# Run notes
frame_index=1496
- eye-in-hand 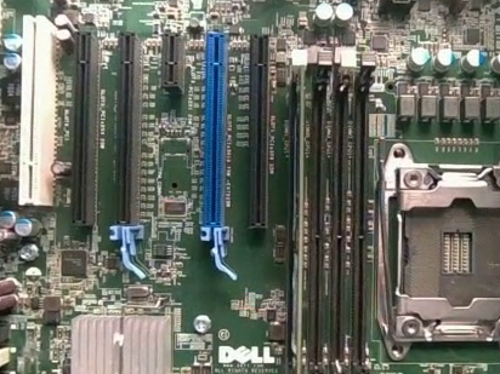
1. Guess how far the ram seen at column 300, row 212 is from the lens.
About 22.6 centimeters from the camera.
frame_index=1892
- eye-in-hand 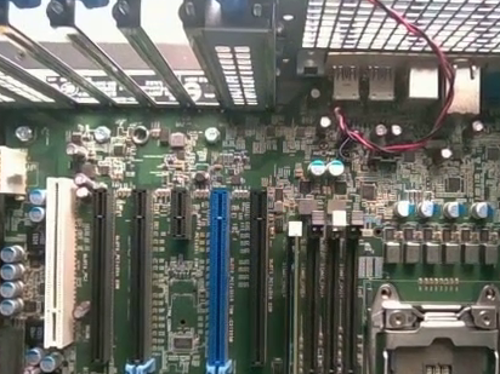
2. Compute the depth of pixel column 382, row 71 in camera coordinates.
Around 24.2 centimeters.
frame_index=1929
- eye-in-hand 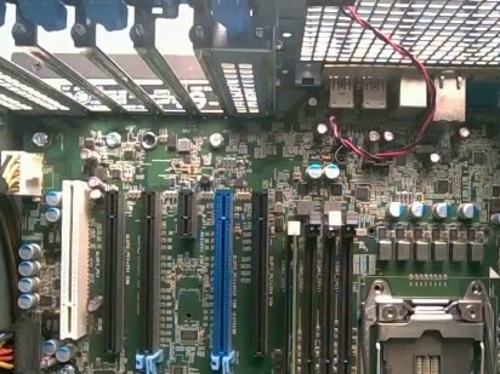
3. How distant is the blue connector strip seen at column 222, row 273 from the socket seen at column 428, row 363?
About 12.9 centimeters apart.
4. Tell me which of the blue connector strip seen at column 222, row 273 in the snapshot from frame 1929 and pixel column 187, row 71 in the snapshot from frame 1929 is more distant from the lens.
The blue connector strip seen at column 222, row 273 in the snapshot from frame 1929 is farther.
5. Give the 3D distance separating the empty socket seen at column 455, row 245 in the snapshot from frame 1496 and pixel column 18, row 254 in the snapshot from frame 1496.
~21.1 centimeters
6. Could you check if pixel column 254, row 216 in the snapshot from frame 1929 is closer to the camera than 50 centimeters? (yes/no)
Yes
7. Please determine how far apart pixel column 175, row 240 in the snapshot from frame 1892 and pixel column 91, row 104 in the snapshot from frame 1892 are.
Best guess: 8.4 centimeters.
